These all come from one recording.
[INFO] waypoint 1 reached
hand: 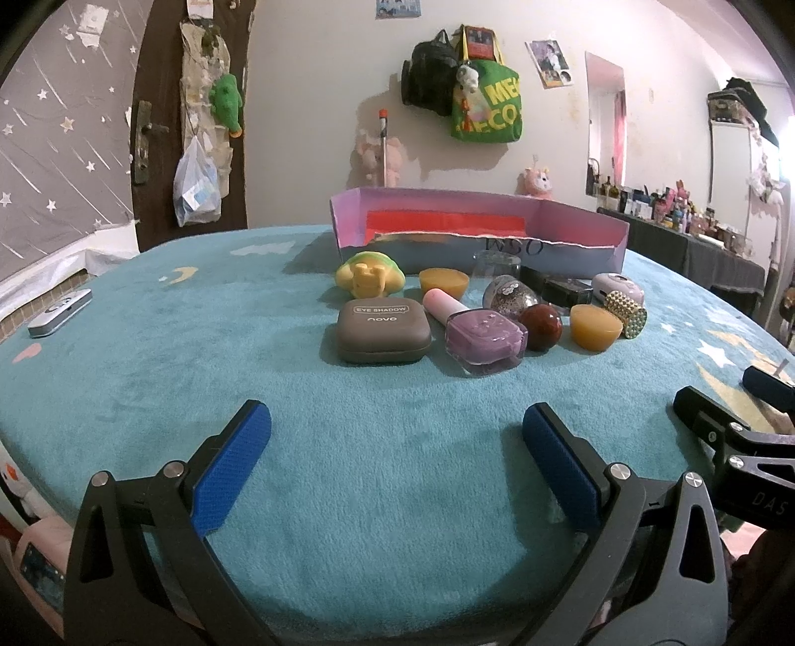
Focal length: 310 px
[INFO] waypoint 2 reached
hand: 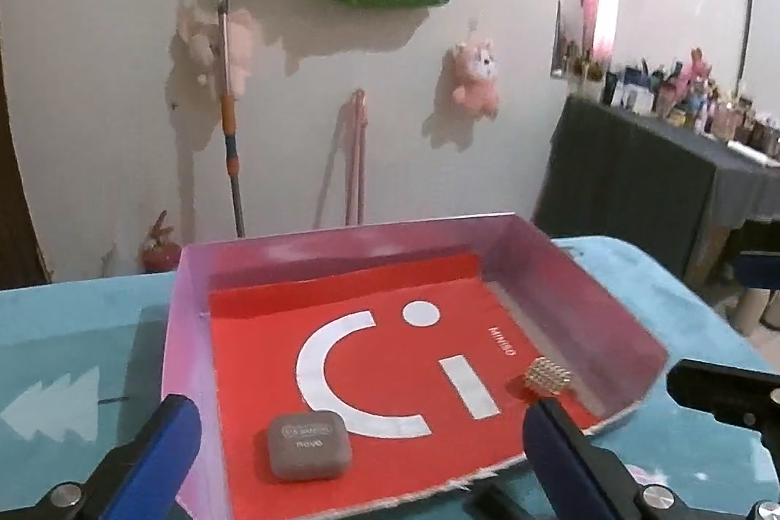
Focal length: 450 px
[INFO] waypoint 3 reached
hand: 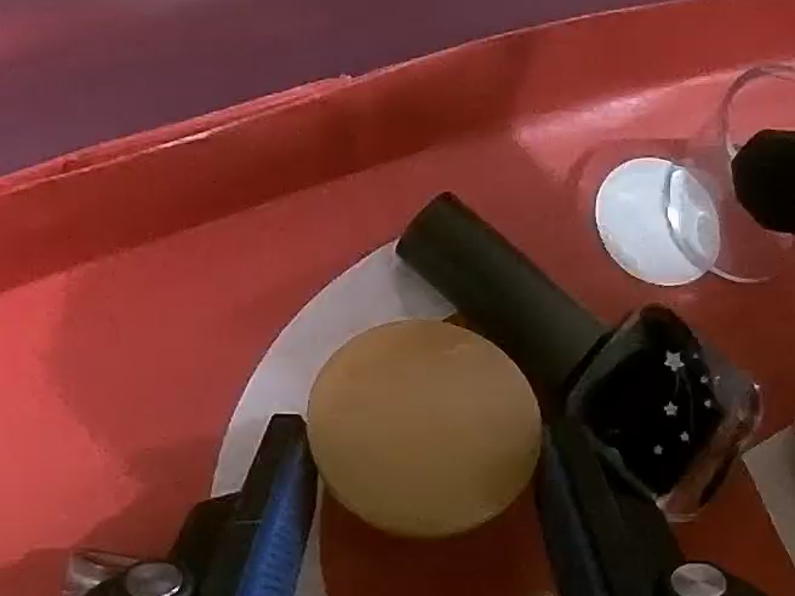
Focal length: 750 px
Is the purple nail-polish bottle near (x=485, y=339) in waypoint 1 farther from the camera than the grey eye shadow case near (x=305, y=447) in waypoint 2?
no
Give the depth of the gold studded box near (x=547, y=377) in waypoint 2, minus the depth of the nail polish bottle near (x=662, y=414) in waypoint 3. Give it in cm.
17.3
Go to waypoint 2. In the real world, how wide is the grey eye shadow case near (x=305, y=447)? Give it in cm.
4.9
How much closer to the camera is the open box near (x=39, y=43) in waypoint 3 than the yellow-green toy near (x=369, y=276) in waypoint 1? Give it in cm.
8.9
